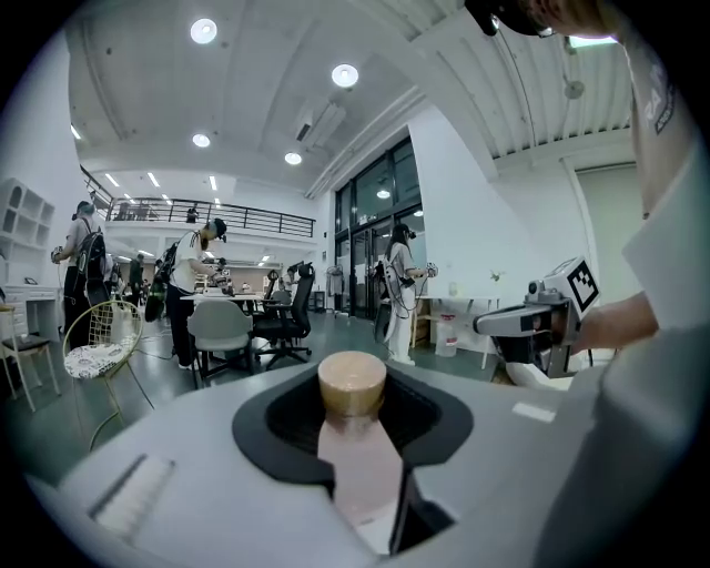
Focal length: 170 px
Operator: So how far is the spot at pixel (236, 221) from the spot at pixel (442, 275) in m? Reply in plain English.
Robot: Roughly 5.91 meters.
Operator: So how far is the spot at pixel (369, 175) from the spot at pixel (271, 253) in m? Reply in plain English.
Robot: Roughly 4.33 meters.
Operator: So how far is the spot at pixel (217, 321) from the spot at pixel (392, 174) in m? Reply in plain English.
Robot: Roughly 4.56 meters.
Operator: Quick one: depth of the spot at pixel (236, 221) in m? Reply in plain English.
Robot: Roughly 4.65 meters from the viewpoint.
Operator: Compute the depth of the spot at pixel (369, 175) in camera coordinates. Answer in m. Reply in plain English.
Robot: 4.56 meters, roughly.
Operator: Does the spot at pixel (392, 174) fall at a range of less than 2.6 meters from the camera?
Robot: no
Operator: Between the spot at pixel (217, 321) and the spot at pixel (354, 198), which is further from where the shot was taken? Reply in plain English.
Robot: The spot at pixel (354, 198), it's more distant.
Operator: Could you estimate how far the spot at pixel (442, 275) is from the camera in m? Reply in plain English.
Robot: 2.45 meters, roughly.
